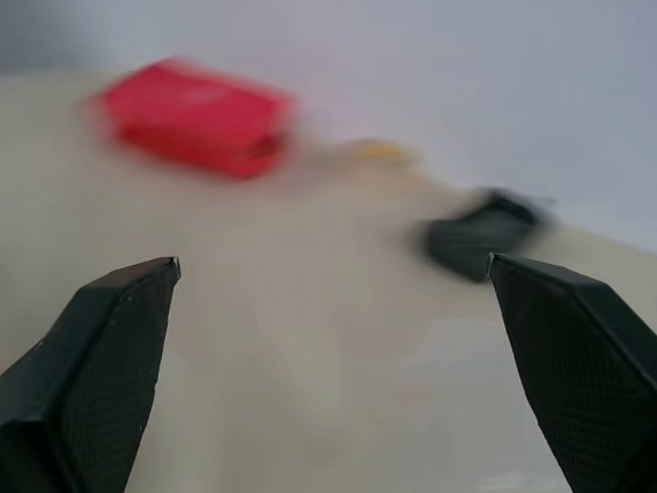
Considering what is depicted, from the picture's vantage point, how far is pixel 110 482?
0.219ft

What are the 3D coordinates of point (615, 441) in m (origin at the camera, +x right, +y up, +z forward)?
(0.040, -0.027, 0.064)

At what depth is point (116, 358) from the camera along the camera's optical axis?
0.223 ft

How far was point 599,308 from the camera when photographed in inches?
2.78

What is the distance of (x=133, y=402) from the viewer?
0.07 meters

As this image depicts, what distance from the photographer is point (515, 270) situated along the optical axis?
0.302ft

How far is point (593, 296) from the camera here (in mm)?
73

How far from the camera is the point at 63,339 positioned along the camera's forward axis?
6.3 cm

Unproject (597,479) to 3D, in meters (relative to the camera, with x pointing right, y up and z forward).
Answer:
(0.039, -0.034, 0.068)

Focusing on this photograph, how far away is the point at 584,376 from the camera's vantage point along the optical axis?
2.75 inches

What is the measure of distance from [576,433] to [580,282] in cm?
2.3

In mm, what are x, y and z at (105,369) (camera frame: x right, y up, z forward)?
(-32, -18, 65)

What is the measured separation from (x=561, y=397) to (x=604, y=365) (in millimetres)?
12

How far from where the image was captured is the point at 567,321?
2.91 inches
